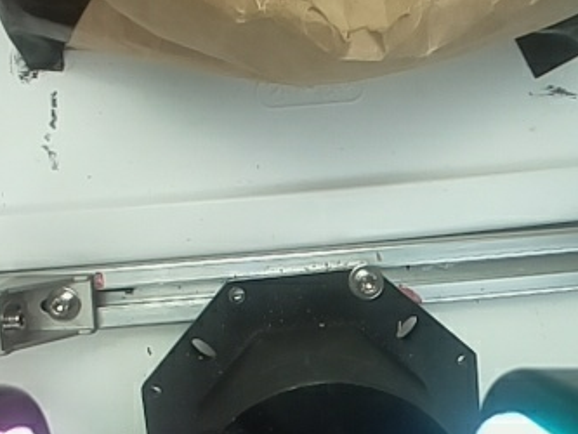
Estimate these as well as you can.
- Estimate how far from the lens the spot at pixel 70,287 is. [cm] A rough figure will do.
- 29 centimetres
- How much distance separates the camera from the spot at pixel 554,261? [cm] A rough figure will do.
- 29 centimetres
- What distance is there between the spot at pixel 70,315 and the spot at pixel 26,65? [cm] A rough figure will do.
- 13 centimetres
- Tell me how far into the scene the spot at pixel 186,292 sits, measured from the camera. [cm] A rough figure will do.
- 29 centimetres
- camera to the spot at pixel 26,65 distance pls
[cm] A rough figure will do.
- 29 centimetres
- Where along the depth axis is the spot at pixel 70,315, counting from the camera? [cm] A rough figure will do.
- 29 centimetres
